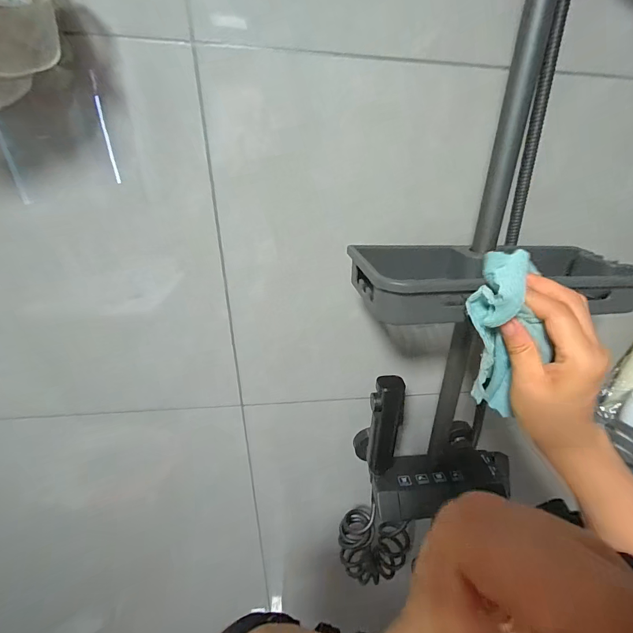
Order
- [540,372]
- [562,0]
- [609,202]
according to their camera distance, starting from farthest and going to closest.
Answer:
[609,202] → [562,0] → [540,372]

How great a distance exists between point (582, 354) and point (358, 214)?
0.853ft

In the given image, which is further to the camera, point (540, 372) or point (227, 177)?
point (227, 177)

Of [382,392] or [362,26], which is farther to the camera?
[382,392]

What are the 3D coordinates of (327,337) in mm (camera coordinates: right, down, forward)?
(17, 29, 469)

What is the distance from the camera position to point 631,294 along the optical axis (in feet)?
1.036

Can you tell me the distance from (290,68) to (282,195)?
0.112m

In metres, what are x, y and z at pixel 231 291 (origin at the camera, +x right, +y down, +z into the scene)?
(-0.101, -0.029, 0.427)

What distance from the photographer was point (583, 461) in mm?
234

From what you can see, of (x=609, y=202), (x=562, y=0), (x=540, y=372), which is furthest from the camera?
(x=609, y=202)

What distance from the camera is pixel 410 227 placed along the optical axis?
0.391 m

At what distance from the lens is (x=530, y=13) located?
27.5cm

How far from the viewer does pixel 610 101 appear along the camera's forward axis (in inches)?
15.38

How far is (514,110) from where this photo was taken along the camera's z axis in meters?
0.299

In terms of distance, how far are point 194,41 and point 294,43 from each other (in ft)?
0.279

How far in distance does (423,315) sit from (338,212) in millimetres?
176

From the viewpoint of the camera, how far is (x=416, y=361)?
0.478 m

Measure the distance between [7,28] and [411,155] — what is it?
0.332 m

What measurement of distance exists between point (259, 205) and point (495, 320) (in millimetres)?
274

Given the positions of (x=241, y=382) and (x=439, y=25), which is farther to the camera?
(x=241, y=382)

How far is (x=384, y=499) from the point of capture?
44.0 centimetres

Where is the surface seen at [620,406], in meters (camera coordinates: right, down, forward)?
(0.443, 0.132, 0.459)

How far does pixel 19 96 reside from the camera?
313mm
